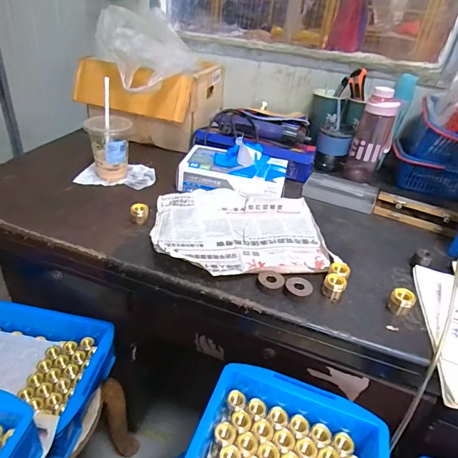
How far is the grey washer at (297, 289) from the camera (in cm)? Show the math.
Endpoints: (284, 287), (313, 287)
Real span ≈ 4.4 cm
Span in the image = 313 − 284 = 29 px
Focal length ≈ 360 px
Depth = focal length × real span / span in the image = 360 × 4.4 / 29 = 54.6 cm
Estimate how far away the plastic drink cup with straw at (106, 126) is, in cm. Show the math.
Endpoints: (104, 79), (127, 168)
Real span ≈ 19.8 cm
Span in the image = √((127 − 104)² + (168 − 79)²) = 92 px
Depth = focal length × real span / span in the image = 360 × 19.8 / 92 = 77.5 cm
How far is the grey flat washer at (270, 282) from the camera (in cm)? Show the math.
Endpoints: (256, 281), (285, 281)
Real span ≈ 4.4 cm
Span in the image = 285 − 256 = 29 px
Depth = focal length × real span / span in the image = 360 × 4.4 / 29 = 54.6 cm
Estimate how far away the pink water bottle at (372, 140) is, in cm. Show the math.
Endpoints: (388, 87), (357, 182)
Real span ≈ 23.7 cm
Span in the image = √((388 − 357)² + (182 − 87)²) = 100 px
Depth = focal length × real span / span in the image = 360 × 23.7 / 100 = 85.3 cm
